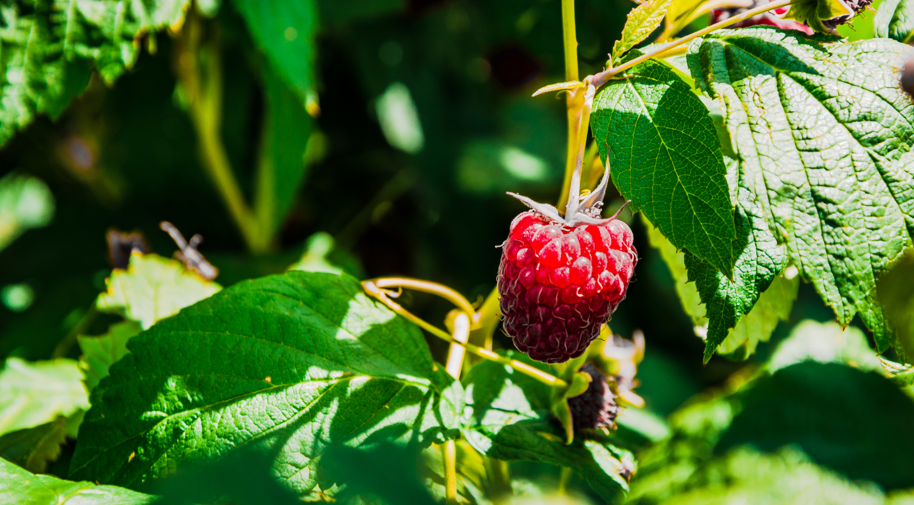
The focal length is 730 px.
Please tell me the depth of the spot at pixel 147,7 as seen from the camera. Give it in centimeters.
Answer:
Approximately 13.9 cm.
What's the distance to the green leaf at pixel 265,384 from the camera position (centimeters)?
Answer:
Around 10.1 cm.
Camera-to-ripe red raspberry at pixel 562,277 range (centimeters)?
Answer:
It's about 9.4 cm away.
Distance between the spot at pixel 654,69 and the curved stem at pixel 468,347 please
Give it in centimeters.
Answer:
Somewhere around 4.7 cm.
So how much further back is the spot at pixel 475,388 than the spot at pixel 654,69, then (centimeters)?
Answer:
by 2.1 cm
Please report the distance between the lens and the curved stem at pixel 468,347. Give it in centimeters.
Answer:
Around 10.8 cm.
